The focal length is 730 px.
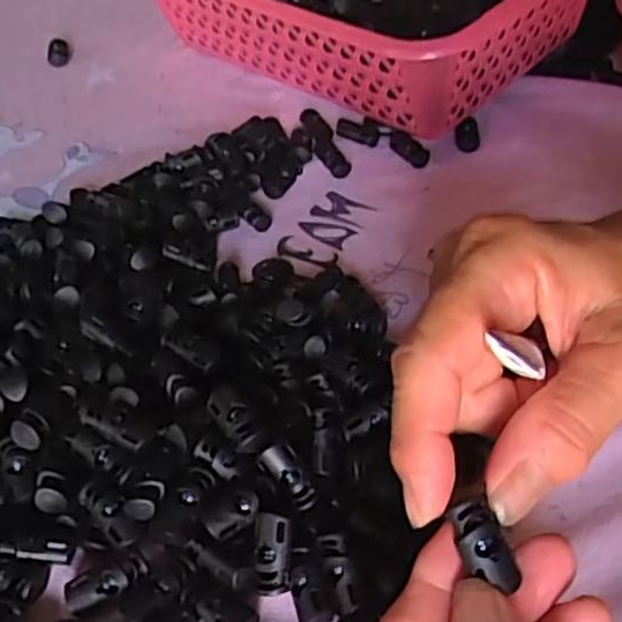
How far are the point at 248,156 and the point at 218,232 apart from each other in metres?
0.07

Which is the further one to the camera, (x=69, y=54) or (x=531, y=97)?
(x=69, y=54)

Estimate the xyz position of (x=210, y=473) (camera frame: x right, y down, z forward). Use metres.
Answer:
(-0.036, 0.060, 0.272)

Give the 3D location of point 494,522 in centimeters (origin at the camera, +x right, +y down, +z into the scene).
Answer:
(5.0, 5.8, 19.3)

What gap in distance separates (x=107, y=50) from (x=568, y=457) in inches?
19.49

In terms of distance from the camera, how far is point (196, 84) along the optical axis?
1.737 ft

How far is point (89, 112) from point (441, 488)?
40.2 cm

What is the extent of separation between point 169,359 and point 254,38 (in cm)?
26.2

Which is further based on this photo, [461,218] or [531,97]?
[531,97]

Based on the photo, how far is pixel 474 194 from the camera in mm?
415

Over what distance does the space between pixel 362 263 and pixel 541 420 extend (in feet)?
0.64

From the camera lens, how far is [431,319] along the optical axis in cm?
19.9

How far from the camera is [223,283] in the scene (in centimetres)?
35.9

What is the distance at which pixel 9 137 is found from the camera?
19.07 inches

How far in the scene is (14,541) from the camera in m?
0.26

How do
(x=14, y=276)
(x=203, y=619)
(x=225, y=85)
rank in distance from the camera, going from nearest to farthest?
(x=203, y=619) < (x=14, y=276) < (x=225, y=85)

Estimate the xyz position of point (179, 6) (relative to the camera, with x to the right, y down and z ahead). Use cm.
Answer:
(-8.8, -20.8, 52.3)

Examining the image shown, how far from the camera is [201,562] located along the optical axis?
25.7 centimetres

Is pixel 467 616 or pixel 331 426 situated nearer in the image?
pixel 467 616

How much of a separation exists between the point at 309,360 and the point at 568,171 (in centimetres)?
21.3

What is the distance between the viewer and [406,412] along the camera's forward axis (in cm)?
19.5

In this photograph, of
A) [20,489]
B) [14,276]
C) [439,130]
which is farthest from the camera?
[439,130]

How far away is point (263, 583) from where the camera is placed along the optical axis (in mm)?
247
